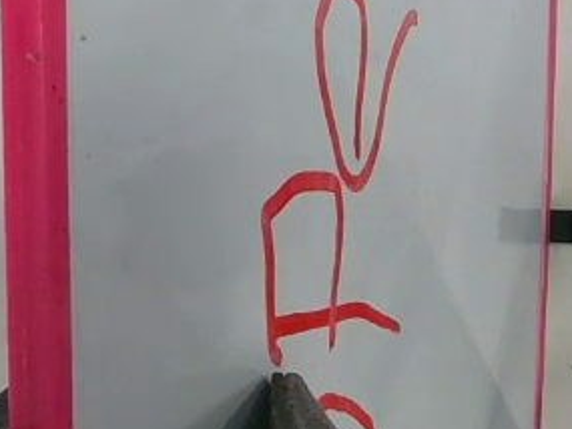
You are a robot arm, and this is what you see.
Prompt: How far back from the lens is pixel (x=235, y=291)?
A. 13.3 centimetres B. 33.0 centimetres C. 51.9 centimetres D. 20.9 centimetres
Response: A. 13.3 centimetres

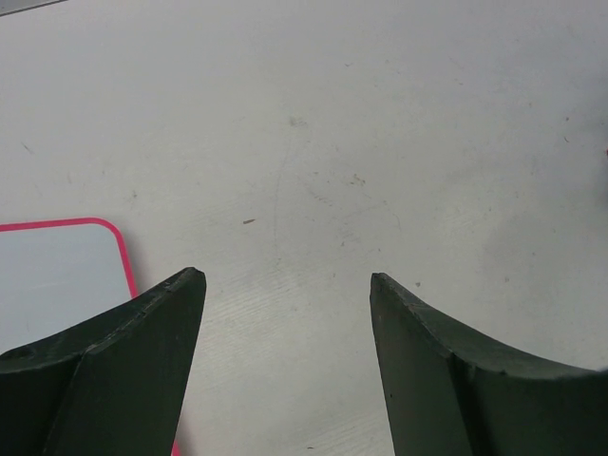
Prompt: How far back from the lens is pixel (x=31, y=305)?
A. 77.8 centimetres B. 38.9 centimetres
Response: B. 38.9 centimetres

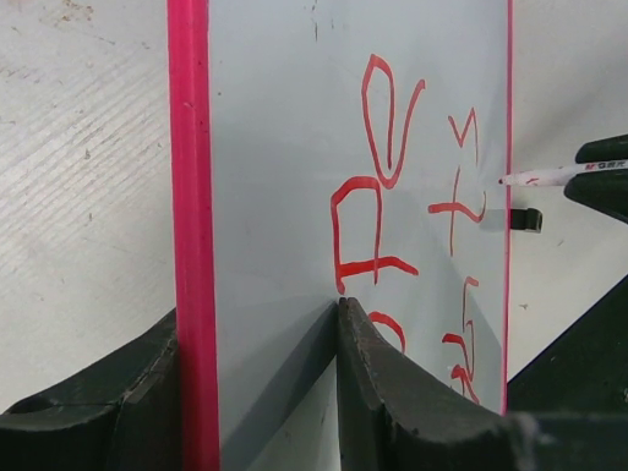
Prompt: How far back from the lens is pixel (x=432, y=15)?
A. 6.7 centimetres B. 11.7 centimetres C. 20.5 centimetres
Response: C. 20.5 centimetres

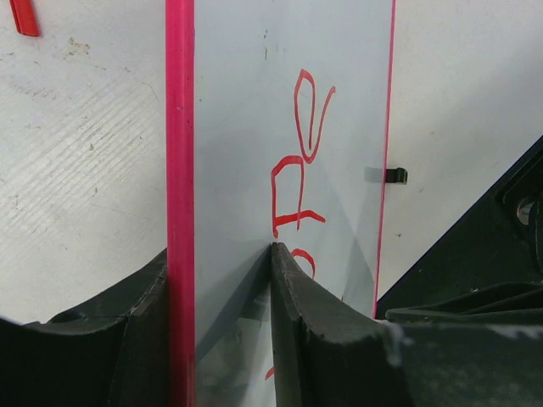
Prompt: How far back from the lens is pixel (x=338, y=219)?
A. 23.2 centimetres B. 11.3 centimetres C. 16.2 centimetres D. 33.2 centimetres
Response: A. 23.2 centimetres

